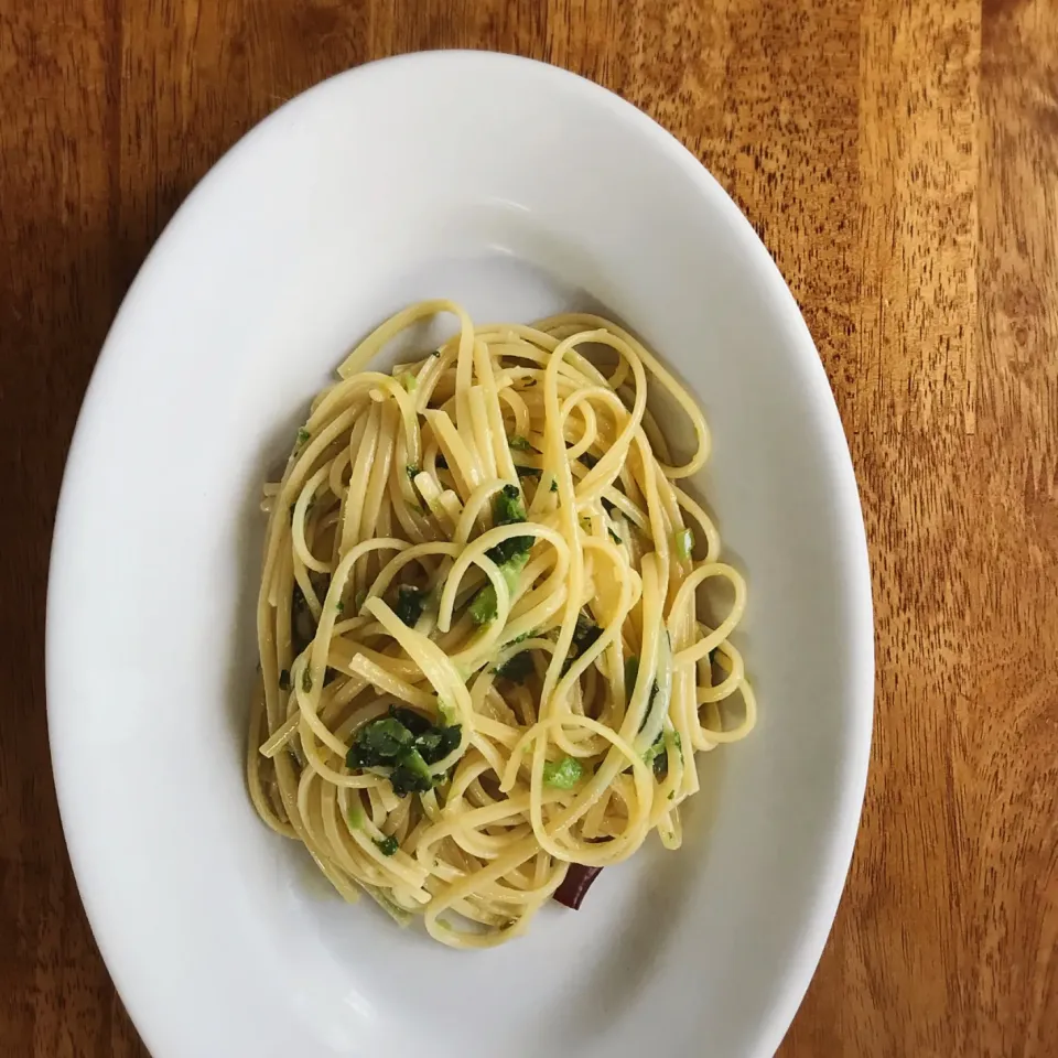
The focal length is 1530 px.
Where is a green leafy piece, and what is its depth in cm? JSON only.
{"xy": [403, 748], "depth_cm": 40.6}
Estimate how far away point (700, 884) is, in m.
0.427
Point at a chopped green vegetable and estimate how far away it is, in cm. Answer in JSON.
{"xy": [504, 553], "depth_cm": 40.6}
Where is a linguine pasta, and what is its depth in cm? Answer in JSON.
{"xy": [489, 623], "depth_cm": 40.7}
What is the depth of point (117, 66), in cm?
42.7
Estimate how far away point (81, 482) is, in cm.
37.6
